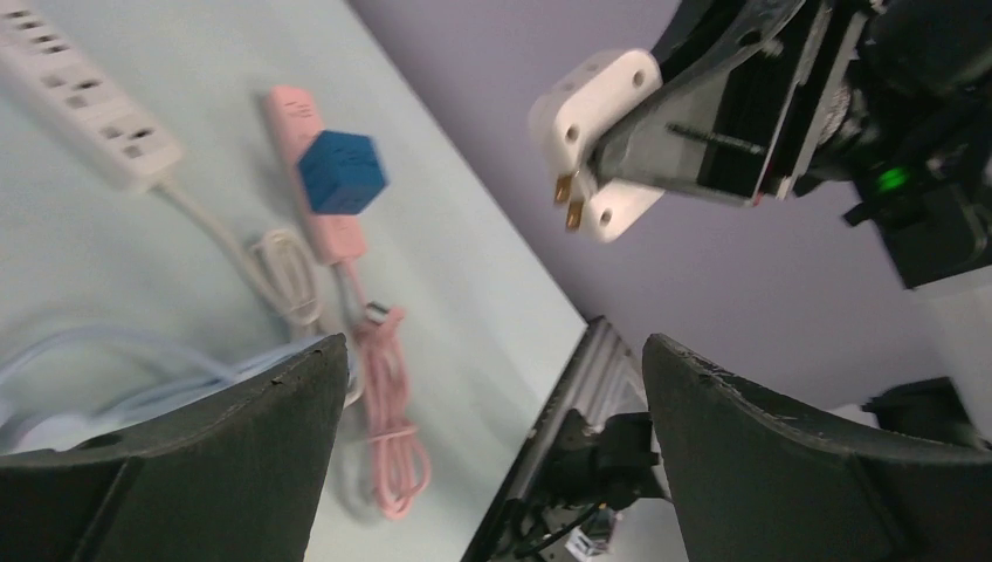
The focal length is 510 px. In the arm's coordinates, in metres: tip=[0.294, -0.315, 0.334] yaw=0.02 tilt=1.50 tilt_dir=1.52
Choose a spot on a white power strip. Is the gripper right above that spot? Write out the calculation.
White power strip: pixel (49, 73)
Spot straight below the gripper: (185, 507)
Offset right in the picture: about -0.192 m
Offset up in the picture: about 0.277 m
Picture right, in the arm's axes = (cos(yaw), sin(yaw)) = (cos(0.02), sin(0.02)) = (1.000, 0.020)
Picture up, in the arm's axes = (-sin(yaw), cos(yaw)) = (-0.020, 1.000)
Move = offset right * picture right + offset up * picture up = -0.192 * (1.000, 0.020) + 0.277 * (-0.020, 1.000) = (-0.198, 0.273) m
New position = tip + move = (0.294, -0.315) + (-0.198, 0.273) = (0.096, -0.042) m
Distance to move = sqrt((-0.198)^2 + 0.273^2) = 0.337 m
Lined up (within 0.02 m)? 0.337 >= 0.02, so no
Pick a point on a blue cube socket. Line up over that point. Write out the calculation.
Blue cube socket: pixel (342, 175)
Spot straight below the gripper: (185, 507)
Offset right in the picture: about 0.024 m
Offset up in the picture: about 0.277 m
Picture right, in the arm's axes = (cos(yaw), sin(yaw)) = (cos(0.02), sin(0.02)) = (1.000, 0.020)
Picture up, in the arm's axes = (-sin(yaw), cos(yaw)) = (-0.020, 1.000)
Move = offset right * picture right + offset up * picture up = 0.024 * (1.000, 0.020) + 0.277 * (-0.020, 1.000) = (0.018, 0.277) m
New position = tip + move = (0.294, -0.315) + (0.018, 0.277) = (0.312, -0.038) m
Distance to move = sqrt(0.018^2 + 0.277^2) = 0.278 m
Lined up before the move (within 0.02 m)? 0.278 >= 0.02, so no
